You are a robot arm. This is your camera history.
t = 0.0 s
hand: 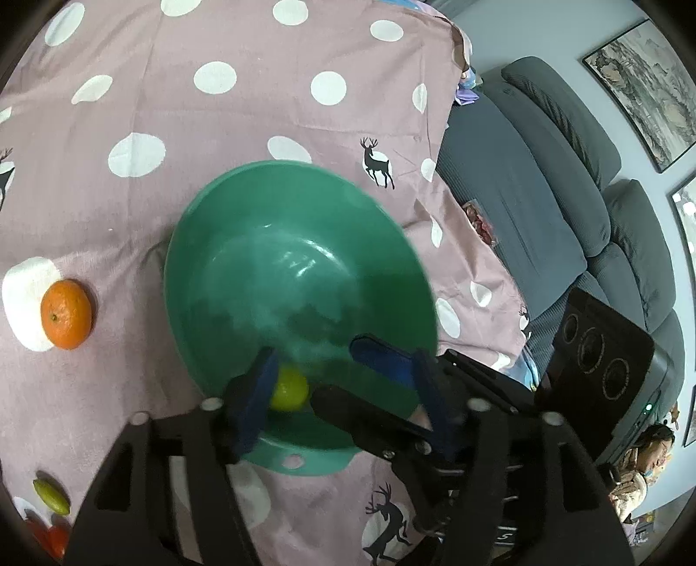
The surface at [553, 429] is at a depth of 5.5 cm.
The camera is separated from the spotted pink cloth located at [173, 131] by 22.2 cm.
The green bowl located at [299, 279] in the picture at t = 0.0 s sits 25.3 cm from the camera.
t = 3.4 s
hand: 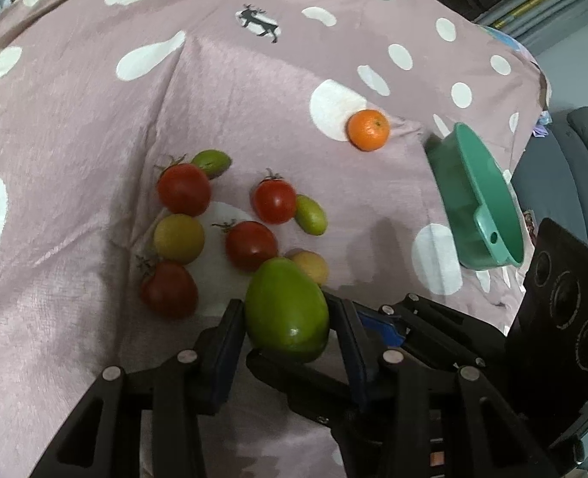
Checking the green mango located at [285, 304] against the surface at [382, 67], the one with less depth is the green mango located at [285, 304].
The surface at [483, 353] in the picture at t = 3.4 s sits 10.7 cm from the camera.
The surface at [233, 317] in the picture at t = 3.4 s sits 10.2 cm from the camera.
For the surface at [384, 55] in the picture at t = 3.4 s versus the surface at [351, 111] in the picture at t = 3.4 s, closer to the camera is the surface at [351, 111] in the picture at t = 3.4 s.
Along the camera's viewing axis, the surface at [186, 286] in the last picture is 11.8 cm out.
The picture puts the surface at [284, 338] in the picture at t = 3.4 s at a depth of 9.9 cm.
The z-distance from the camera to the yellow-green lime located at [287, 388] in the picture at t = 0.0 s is 14.5 cm.
